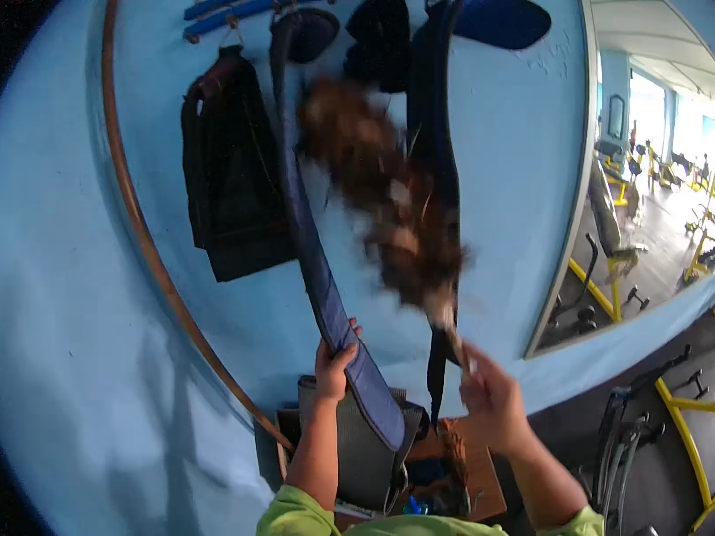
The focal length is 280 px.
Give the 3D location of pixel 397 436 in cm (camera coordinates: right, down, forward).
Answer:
(7.6, 35.5, 49.9)

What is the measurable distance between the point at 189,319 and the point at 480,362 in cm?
54.6

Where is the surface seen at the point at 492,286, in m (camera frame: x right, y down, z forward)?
(0.312, 0.044, 0.583)

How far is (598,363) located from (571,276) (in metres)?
0.864

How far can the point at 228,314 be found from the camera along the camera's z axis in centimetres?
60.8

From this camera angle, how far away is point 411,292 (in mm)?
277

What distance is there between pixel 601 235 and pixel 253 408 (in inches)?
89.90

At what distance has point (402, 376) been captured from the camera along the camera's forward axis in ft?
2.439

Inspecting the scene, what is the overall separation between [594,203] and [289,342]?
214.1 centimetres

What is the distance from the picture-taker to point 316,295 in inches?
13.84

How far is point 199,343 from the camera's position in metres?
0.520

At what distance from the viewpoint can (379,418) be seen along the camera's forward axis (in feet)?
1.528

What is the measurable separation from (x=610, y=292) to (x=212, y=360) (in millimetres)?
2345

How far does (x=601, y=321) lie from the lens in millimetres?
1417

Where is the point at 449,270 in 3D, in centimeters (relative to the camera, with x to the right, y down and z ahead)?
(9.5, 0.2, 27.6)

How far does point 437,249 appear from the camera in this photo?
0.888ft

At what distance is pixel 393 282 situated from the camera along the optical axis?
11.15 inches
